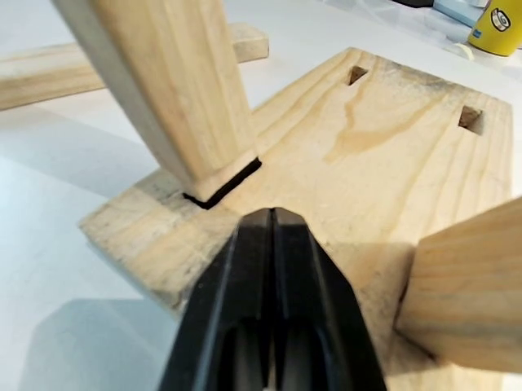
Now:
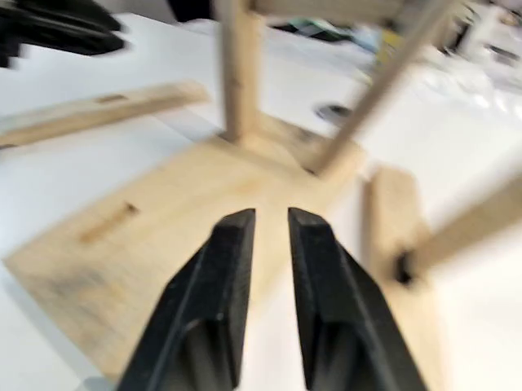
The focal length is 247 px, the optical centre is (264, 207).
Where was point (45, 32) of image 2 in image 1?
out of view
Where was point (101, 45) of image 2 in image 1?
out of view
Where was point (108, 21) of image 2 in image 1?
out of view
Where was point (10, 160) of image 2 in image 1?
out of view
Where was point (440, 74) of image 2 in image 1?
out of view
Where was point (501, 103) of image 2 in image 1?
out of view
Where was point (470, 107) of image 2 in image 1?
out of view
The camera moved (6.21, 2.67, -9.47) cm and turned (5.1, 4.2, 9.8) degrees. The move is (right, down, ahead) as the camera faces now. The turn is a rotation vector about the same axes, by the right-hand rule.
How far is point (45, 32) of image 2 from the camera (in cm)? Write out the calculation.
Match in image 1: out of view, so can't triangulate
Estimated depth ≈ 18.7 cm
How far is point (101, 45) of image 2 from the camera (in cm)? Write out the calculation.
Match in image 1: out of view, so can't triangulate
Estimated depth ≈ 21.0 cm
